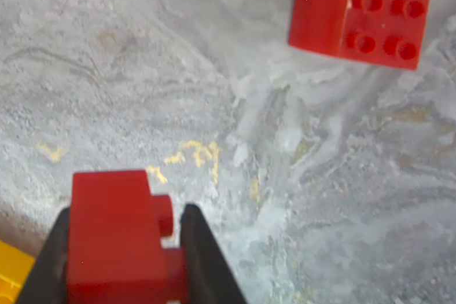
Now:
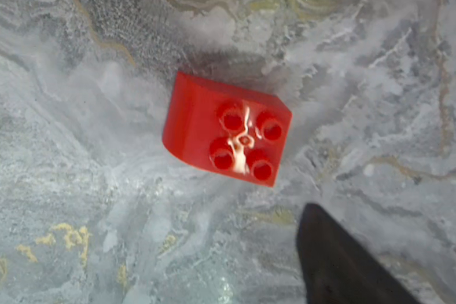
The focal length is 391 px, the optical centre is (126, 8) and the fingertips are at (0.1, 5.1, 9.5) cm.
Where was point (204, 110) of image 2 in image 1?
[338, 0]
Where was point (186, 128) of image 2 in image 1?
[320, 21]
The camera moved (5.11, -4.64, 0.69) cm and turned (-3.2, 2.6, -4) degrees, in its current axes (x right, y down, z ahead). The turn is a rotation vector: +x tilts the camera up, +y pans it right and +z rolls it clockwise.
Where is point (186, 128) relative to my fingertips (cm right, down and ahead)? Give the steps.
In image 1: (320, 21)
Lens distortion: small
Without the rotation = (320, 21) rotated by (3.2, -2.6, 4) degrees = (298, 12)
Parallax in y = 12 - 128 = -116 px
Pixels from centre = 12 - 8 = 4 px
Depth = (focal length * move down - pixels from centre * move ahead) / parallax = (391 * (-4.64) - 4 * 0.69) / (-116) = (-1814.24 - 2.76) / (-116) = -1817 / (-116) = 15.7 cm
Right of the camera ≈ 2.4 cm
Down from the camera ≈ 4.5 cm
Offset = (right, down, depth) - fingertips = (2.4, 4.5, 15.7) - (0.1, 5.1, 9.5) = (2.3, -0.6, 6.2) cm
Between the fingers? no
